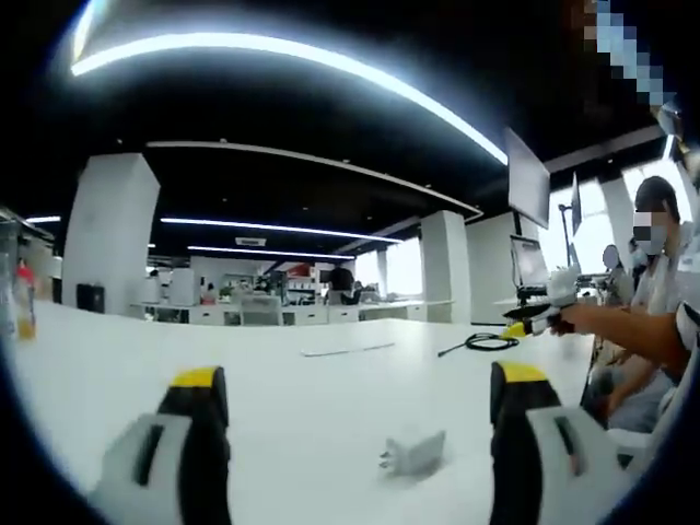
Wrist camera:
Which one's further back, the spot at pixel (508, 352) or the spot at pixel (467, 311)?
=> spot at pixel (467, 311)
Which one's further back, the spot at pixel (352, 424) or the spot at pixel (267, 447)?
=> spot at pixel (352, 424)
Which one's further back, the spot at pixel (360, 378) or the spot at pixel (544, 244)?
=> spot at pixel (544, 244)
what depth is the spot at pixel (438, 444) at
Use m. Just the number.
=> 0.145
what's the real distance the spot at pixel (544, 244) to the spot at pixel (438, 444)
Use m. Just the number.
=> 5.298
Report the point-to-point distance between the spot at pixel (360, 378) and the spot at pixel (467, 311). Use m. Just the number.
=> 4.984
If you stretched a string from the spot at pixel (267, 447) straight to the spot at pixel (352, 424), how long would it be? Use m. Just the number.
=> 0.110
